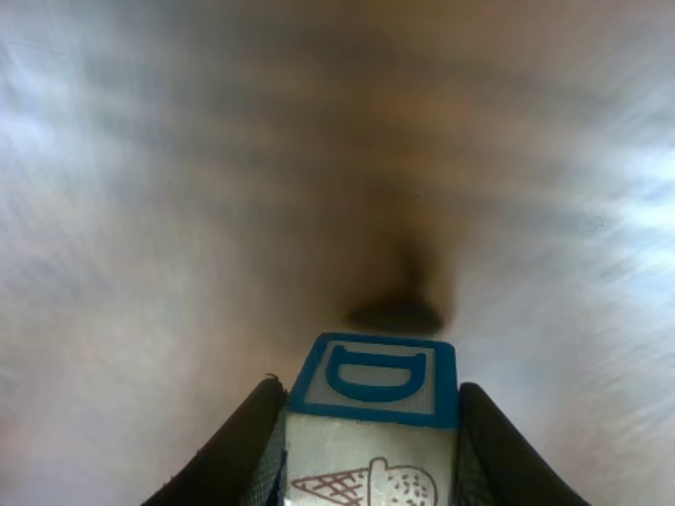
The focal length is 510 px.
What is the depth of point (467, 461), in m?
0.08
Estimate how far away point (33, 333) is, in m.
0.14
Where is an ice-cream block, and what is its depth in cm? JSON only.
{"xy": [369, 421], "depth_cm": 7.6}
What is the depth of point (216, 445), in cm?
6.8
